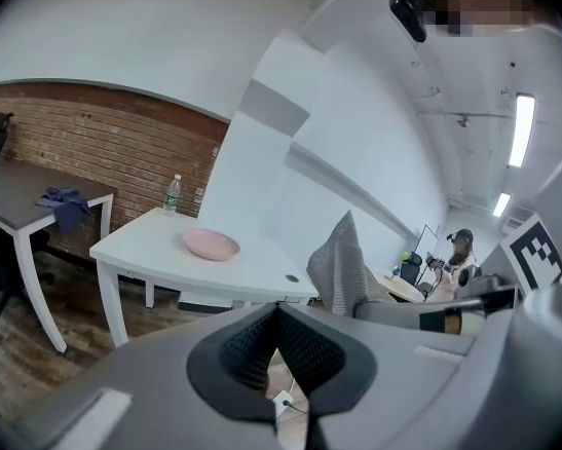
Input: Judging from the image, how far is the surface at (372, 248) from the surface at (383, 155)? Use a full sentence.
Output: A string stretched from the surface at (372, 248) to the surface at (383, 155) would measure 1.27 meters.
Input: Which lies at the greater depth: the surface at (372, 248) or the surface at (361, 307)? Use a full sentence.
Output: Out of the surface at (372, 248) and the surface at (361, 307), the one further from the camera is the surface at (372, 248).
Input: Which one is closer to the lens, the surface at (392, 252) or the surface at (259, 190), in this image? Use a full sentence.
Output: The surface at (392, 252) and the surface at (259, 190) differ in depth, and the closer of them is the surface at (259, 190).
Input: Length of the straight line joining the surface at (259, 190) and the surface at (414, 177)? Use a full sentence.
Output: The segment joining the surface at (259, 190) and the surface at (414, 177) has a length of 2.37 meters.
Input: The surface at (402, 195): less than 1 meter from camera?
Output: no
Input: Depth comparison between the surface at (414, 177) and the surface at (383, 155): which is farther? Use a full sentence.
Output: From the camera's viewpoint, the farther of the surface at (414, 177) and the surface at (383, 155) is the surface at (414, 177).
